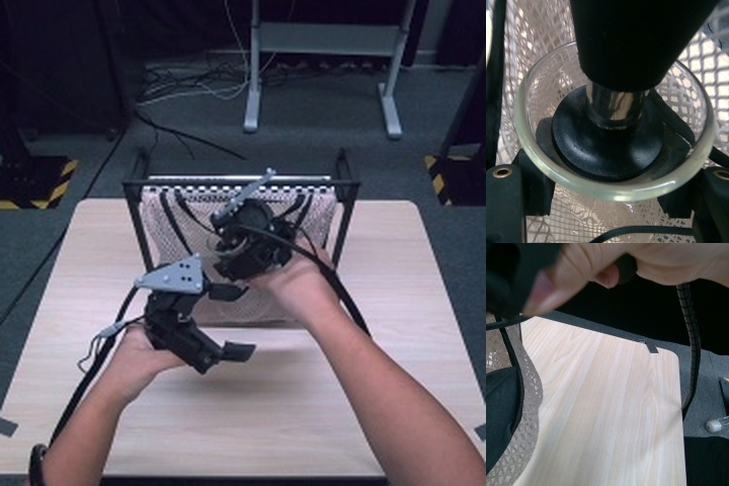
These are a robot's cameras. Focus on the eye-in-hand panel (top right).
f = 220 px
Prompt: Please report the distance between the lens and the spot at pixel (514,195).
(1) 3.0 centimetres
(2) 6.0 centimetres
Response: 2

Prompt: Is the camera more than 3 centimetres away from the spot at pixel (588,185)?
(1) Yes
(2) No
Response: 1

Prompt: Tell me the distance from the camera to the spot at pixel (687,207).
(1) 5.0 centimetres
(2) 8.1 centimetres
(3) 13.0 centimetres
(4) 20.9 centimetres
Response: 2

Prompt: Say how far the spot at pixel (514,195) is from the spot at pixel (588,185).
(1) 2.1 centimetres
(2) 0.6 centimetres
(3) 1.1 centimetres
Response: 1

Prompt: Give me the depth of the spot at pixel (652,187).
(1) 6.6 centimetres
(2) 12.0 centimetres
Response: 1

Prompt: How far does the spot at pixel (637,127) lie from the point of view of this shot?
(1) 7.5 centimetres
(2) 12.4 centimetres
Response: 1

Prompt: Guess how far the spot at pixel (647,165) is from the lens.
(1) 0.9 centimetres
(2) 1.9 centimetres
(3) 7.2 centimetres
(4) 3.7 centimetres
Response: 3

